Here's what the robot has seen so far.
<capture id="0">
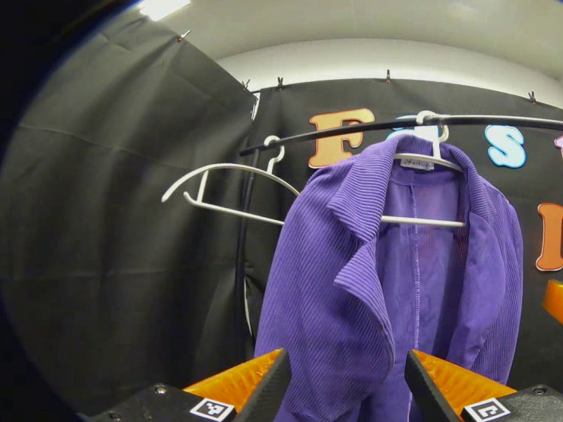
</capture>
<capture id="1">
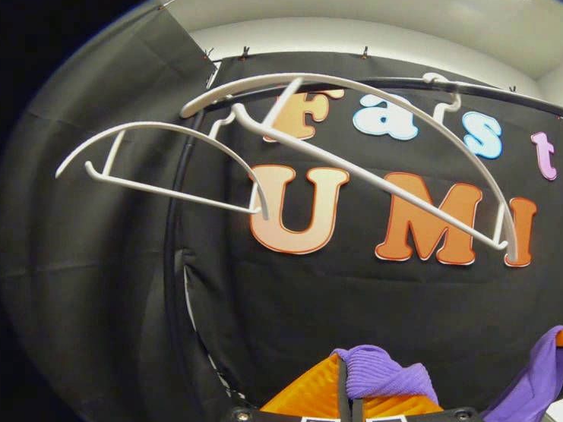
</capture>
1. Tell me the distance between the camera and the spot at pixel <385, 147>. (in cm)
70.8 centimeters
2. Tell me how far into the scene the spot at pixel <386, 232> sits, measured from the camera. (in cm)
66.8 centimeters
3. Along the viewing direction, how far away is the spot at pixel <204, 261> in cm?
79.4 centimeters
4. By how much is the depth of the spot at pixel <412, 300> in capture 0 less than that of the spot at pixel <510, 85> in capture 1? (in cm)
46.1 centimeters
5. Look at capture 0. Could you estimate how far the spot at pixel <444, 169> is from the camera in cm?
27.8 centimeters
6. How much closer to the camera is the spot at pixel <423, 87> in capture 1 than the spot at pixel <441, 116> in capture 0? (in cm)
6.5 centimeters
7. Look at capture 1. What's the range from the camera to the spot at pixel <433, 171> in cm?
65.3 centimeters
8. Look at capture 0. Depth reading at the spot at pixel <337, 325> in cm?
19.6 centimeters
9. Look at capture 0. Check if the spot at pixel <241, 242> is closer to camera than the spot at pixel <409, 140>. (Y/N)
N
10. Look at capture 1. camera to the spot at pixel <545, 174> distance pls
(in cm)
50.5 centimeters
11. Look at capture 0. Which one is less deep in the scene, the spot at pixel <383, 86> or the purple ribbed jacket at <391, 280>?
the purple ribbed jacket at <391, 280>
